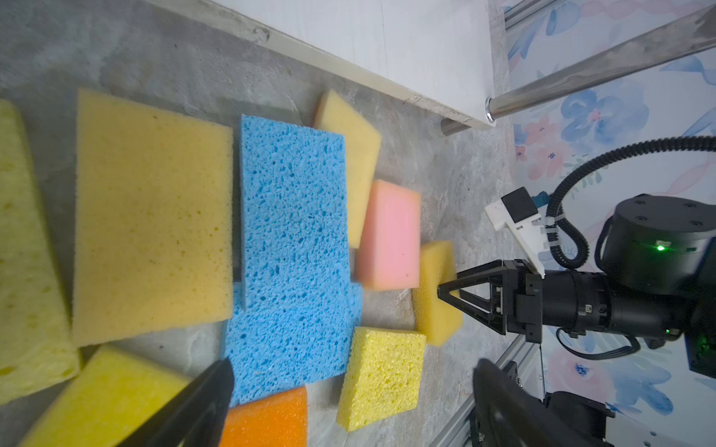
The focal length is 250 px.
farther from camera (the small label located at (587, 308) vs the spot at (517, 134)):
The spot at (517, 134).
